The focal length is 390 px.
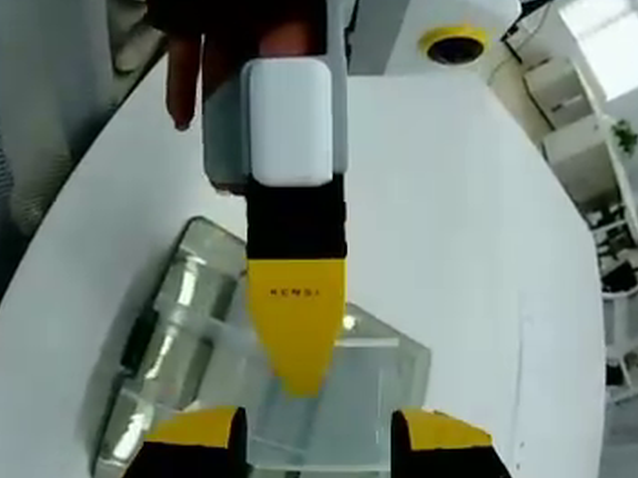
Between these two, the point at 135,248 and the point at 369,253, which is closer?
the point at 135,248

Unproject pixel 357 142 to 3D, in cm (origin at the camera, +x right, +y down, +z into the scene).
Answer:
(4.0, -10.0, 39.0)

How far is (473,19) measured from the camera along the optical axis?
108 mm

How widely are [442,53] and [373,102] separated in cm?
31.8

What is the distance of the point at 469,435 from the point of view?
80 millimetres

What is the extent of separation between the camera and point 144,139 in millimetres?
250

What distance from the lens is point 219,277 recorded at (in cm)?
24.9

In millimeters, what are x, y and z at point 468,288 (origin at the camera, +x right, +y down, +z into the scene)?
(180, 59, 438)

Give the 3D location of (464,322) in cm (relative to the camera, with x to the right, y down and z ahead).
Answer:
(16.8, 9.7, 41.5)

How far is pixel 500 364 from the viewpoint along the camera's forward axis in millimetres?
443

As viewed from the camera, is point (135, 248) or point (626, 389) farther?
point (626, 389)

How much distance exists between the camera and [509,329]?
480 millimetres

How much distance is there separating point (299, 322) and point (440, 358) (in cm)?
31.3

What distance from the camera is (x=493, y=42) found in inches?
4.76

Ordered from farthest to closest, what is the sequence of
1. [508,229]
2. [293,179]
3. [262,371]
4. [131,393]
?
[508,229], [262,371], [131,393], [293,179]

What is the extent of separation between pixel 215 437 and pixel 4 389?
0.168 metres

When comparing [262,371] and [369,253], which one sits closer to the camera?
[262,371]

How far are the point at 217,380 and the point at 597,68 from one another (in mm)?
5463

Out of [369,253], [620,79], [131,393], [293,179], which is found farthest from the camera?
[620,79]

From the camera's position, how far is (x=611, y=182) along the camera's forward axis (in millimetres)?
3042

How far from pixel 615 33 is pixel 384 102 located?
5.114 m

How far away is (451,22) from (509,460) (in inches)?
20.43

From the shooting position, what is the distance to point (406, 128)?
46.0 cm
